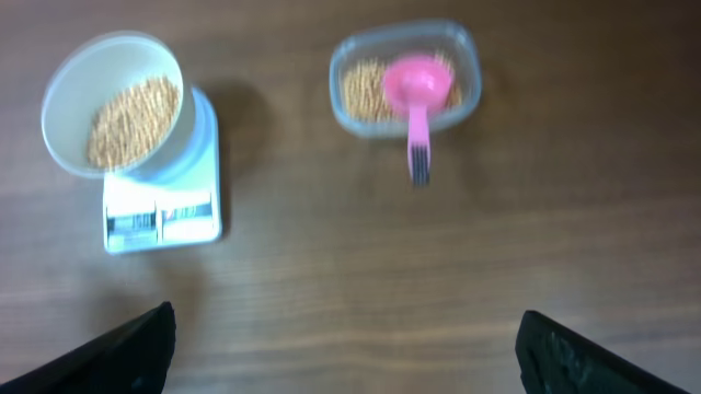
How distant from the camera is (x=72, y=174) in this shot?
0.488 m

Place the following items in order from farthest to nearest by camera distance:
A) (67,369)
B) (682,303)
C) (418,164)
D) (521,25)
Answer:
1. (521,25)
2. (682,303)
3. (418,164)
4. (67,369)

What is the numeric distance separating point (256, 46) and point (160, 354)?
495 millimetres

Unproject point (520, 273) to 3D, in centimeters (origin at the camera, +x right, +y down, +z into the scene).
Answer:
(19.3, 8.5, 39.1)

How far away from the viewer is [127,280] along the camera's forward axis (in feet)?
1.449

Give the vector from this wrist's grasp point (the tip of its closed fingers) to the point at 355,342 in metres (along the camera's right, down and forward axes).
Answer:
(0.010, 0.127, 0.299)

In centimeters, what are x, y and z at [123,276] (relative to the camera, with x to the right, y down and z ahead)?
(-28.2, 10.1, 44.4)

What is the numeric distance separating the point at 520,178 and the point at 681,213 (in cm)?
17.1

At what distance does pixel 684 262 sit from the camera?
0.375 meters

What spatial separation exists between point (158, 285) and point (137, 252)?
5.3 cm

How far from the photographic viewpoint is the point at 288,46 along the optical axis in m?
0.499

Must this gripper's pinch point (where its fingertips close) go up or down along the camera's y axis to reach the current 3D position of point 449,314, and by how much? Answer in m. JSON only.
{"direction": "down", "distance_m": 0.095}

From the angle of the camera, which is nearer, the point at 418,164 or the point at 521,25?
the point at 418,164

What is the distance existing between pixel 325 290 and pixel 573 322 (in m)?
0.268

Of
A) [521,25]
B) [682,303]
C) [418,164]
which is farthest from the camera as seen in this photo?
[521,25]

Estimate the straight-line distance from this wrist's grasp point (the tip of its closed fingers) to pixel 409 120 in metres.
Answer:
0.300

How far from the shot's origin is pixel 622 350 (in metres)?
0.361

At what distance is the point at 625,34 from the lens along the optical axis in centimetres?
44.5

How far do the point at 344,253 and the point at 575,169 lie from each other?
0.288 metres

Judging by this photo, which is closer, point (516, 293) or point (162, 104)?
point (516, 293)

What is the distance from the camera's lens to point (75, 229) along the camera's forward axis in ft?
1.534

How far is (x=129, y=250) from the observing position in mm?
436

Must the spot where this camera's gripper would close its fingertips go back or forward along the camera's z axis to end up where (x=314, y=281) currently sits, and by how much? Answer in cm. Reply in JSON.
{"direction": "forward", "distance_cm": 32.0}

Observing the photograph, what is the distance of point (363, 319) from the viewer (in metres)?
0.399

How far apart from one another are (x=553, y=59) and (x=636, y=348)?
0.343m

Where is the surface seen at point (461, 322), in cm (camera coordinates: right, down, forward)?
(12.5, 13.7, 38.6)

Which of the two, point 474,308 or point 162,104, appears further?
point 162,104
